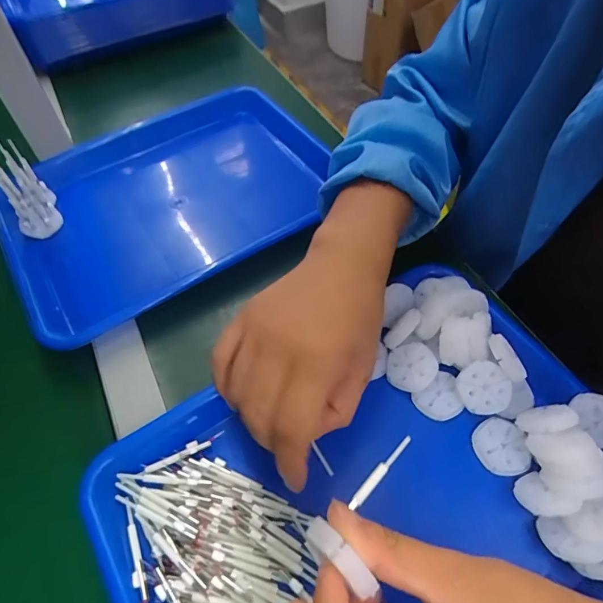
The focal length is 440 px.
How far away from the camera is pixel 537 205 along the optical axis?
11.50 inches

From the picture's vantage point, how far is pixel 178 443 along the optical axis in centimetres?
31.9

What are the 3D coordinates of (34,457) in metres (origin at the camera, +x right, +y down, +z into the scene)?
(-0.409, 0.238, 0.661)

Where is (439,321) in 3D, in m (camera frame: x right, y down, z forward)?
(0.105, 0.015, 0.332)

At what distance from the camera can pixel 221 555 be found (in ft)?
0.884

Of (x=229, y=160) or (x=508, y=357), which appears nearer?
(x=508, y=357)

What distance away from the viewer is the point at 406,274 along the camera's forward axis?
0.375m

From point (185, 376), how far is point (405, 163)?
0.803ft

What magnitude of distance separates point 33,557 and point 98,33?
779mm

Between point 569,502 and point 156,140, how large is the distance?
52.4 cm

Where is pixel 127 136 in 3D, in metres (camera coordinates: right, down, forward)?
(-0.203, -0.192, 0.499)

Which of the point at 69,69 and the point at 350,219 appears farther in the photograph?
the point at 69,69

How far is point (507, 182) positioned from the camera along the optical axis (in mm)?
333

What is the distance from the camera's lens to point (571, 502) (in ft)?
0.877

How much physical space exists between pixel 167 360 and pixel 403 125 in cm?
27.5

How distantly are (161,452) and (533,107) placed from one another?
347 millimetres

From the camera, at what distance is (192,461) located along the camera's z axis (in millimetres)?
307

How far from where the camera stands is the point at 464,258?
1.340ft

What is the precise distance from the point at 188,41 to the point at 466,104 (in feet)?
1.641

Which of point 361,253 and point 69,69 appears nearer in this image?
point 361,253

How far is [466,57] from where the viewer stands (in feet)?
1.084

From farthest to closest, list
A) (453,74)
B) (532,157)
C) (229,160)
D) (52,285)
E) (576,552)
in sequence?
1. (229,160)
2. (52,285)
3. (453,74)
4. (532,157)
5. (576,552)

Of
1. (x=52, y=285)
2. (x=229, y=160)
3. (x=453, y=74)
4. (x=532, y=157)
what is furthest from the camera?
(x=229, y=160)
